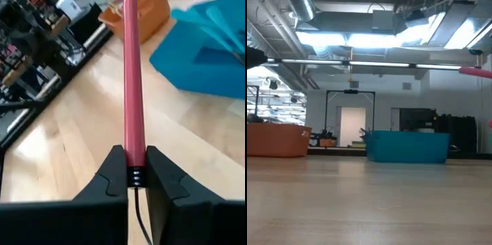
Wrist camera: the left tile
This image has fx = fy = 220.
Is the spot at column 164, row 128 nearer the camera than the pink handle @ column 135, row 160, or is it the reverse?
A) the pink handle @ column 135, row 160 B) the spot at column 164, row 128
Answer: A
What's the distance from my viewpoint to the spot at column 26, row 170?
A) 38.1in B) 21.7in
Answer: B
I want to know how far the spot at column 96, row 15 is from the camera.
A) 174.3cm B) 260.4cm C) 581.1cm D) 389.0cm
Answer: B
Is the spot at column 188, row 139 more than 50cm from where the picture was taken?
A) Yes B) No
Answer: B
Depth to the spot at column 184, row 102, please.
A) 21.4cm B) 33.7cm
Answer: B
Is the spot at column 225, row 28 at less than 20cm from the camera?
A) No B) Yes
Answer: A
